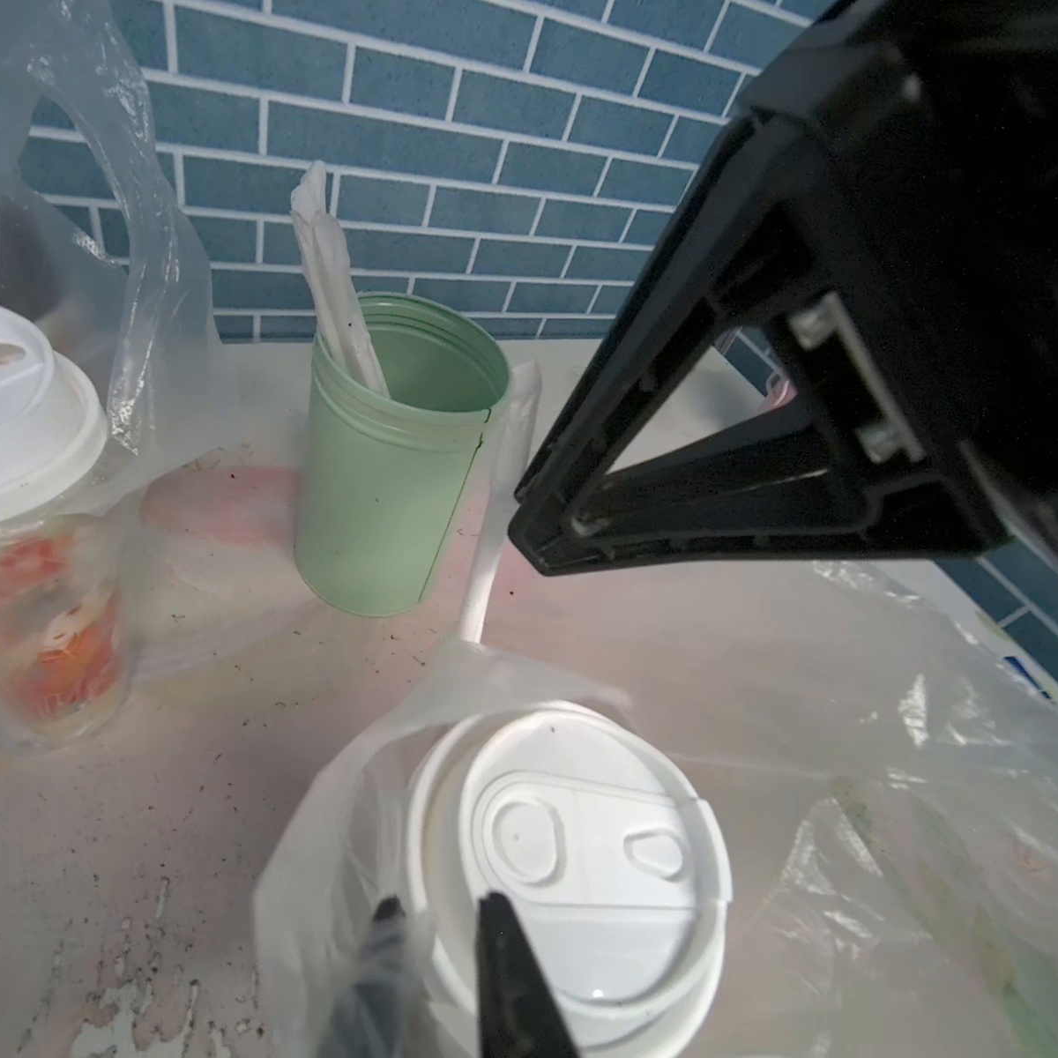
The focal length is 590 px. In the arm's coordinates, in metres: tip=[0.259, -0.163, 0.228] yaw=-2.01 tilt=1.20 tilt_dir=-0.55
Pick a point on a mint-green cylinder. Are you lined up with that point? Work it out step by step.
Mint-green cylinder: pixel (391, 478)
Where the gripper would land if lowered vertically: (297, 1041)
Error right in the image ≈ 0.004 m
Error up in the image ≈ 0.220 m
Image right, in the arm's axes = (cos(yaw), sin(yaw)) = (cos(-2.01), sin(-2.01)) = (-0.425, -0.905)
Image up, in the arm's axes = (-sin(yaw), cos(yaw)) = (0.905, -0.425)
Move = error right × image right + error up × image up = 0.004 × (-0.425, -0.905) + 0.220 × (0.905, -0.425) = (0.197, -0.097) m
New position = tip + move = (0.259, -0.163) + (0.197, -0.097) = (0.456, -0.260) m
Length of the move = √(0.197² + (-0.097)²) = 0.220 m
Lined up (within 0.02 m)? 0.220 ≥ 0.02, so no
